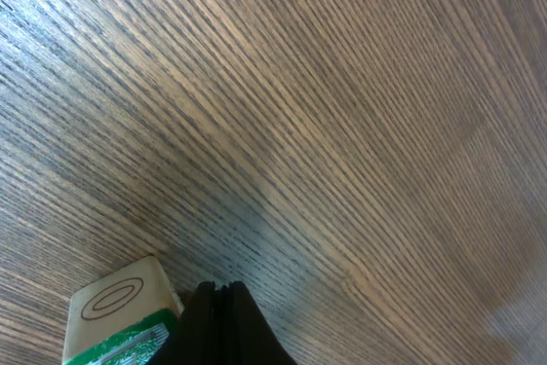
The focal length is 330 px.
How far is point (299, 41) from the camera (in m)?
0.111
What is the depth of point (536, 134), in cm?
16.5
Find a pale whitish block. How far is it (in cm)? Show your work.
Position in the image: (112, 303)
Edge pixels: (66, 325), (169, 283)
Apparent size = sqrt((169 - 66)**2 + (325 - 283)**2) = 111 px
Real size ~ 3.1 cm
Depth = focal length * real size / apparent size = 330 * 3.1 / 111 = 9.2 cm
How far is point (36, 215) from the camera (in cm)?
9.9
